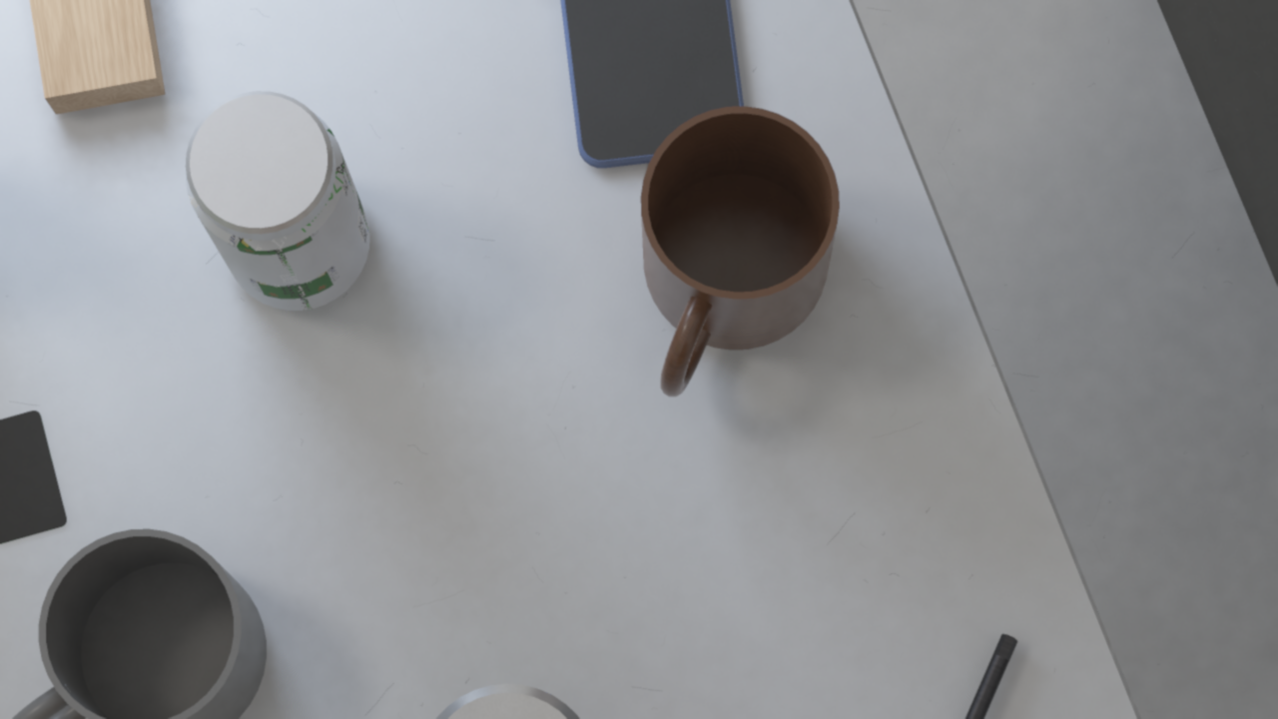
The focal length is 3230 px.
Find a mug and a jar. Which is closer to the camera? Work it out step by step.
Mug: at (735, 233), depth: about 143.8 cm
Jar: at (278, 200), depth: about 130.3 cm
Compare the depths: 130.3 < 143.8
Closer to the camera: jar
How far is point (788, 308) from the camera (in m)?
1.374
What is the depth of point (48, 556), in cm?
141.6
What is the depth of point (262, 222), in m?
1.301
